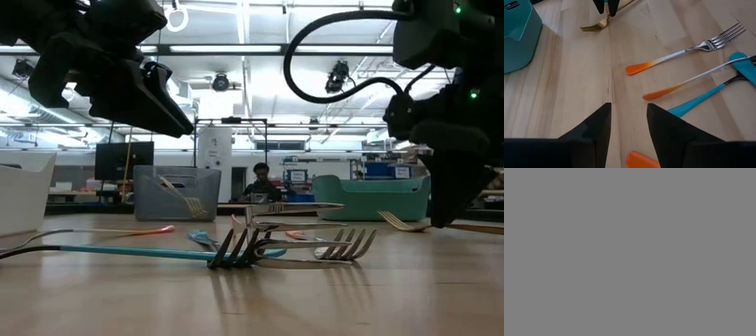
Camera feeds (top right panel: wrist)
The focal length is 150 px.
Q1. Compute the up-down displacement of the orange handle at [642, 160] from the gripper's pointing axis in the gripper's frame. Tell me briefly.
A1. Estimate: 3.5 inches down.

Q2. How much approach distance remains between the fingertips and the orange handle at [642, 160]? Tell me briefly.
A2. 1.6 inches or so.

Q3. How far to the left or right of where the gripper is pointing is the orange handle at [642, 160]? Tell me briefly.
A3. That's 0.8 inches right.

